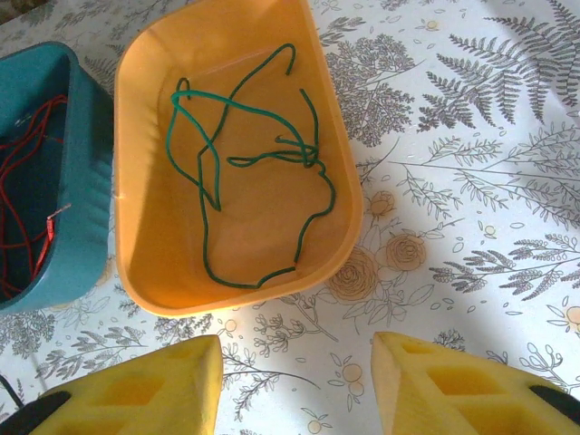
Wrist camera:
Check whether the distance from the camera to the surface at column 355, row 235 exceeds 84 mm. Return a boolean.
True

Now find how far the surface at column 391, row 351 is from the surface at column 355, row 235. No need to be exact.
116 mm.

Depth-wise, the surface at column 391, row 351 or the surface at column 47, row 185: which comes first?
The surface at column 391, row 351.

